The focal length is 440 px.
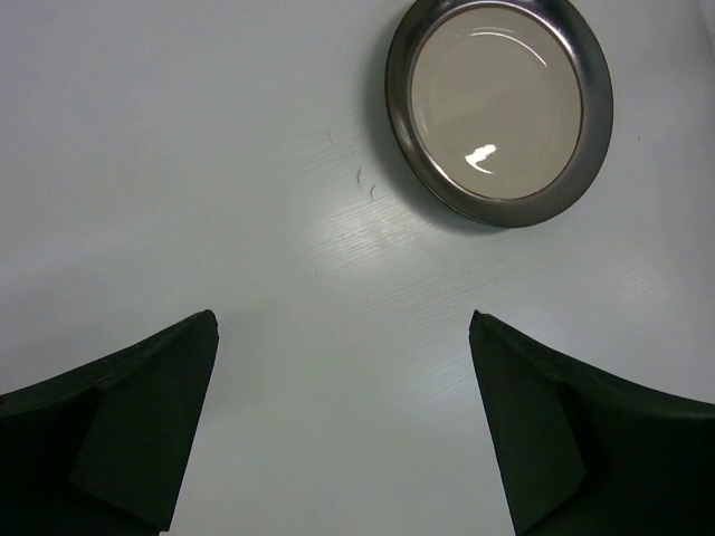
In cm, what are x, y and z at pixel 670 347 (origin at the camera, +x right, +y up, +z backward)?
(33.1, -8.5, -46.5)

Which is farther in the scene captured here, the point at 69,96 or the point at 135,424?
the point at 69,96

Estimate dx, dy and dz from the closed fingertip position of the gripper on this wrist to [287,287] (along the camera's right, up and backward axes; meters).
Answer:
(-0.054, 0.003, -0.212)

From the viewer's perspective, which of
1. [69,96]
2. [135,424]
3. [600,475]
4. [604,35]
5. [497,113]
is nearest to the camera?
[600,475]

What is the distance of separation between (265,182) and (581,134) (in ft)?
0.970

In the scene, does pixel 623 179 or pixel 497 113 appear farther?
pixel 623 179

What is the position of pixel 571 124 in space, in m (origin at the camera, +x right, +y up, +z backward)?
(0.200, 0.137, -0.414)

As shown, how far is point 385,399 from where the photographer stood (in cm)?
38.5

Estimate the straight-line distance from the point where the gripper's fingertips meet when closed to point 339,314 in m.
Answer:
0.224

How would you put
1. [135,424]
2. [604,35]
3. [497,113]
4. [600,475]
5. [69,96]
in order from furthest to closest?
[604,35], [497,113], [69,96], [135,424], [600,475]

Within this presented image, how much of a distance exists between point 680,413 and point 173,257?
0.338 meters

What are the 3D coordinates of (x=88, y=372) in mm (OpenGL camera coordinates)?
(-59, -22, -93)

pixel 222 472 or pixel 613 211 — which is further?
pixel 613 211

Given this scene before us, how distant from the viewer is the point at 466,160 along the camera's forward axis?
393 mm

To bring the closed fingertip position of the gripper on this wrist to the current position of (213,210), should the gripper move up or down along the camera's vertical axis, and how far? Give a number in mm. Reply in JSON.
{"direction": "up", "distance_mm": 64}

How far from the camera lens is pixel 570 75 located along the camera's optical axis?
41.1cm

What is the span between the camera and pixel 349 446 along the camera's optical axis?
37.8 centimetres

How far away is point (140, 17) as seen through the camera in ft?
1.078

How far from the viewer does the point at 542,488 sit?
92 millimetres

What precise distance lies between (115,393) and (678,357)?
1.805ft

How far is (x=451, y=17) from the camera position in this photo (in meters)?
0.379

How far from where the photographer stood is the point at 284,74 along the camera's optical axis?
0.357 metres

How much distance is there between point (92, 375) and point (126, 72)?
31.6 centimetres

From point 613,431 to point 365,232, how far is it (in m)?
0.318

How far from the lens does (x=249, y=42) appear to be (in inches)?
13.74

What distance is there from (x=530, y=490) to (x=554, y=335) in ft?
1.188

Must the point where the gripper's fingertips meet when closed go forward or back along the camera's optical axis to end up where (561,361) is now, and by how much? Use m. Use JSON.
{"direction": "back", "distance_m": 0.051}
